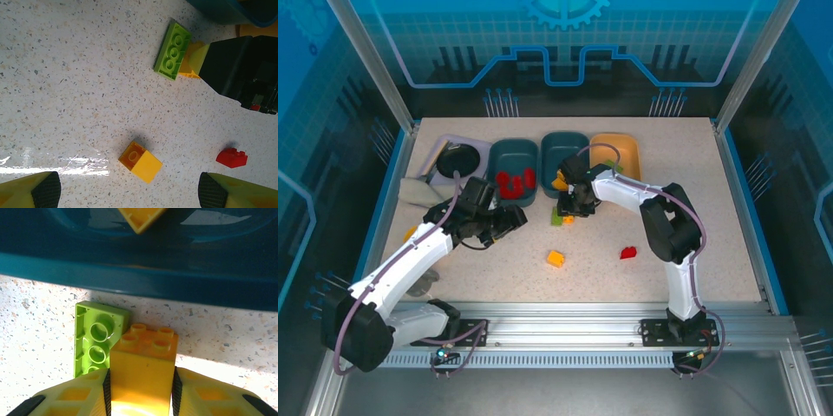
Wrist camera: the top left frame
**Question:** Any idea how wide the red lego @ (232, 158) is?
(a) 23.5 cm
(b) 2.3 cm
(c) 5.0 cm
(d) 10.8 cm
**Answer:** c

**Question:** Q: distance between the red lego @ (232, 158) and the loose orange-yellow lego @ (140, 162)?
(a) 21.0 cm
(b) 32.2 cm
(c) 49.6 cm
(d) 76.2 cm
**Answer:** a

**Question:** Which lies at a shorter distance from the camera: the loose orange-yellow lego @ (140, 162) or the red lego @ (232, 158)?
(a) the red lego
(b) the loose orange-yellow lego
**Answer:** b

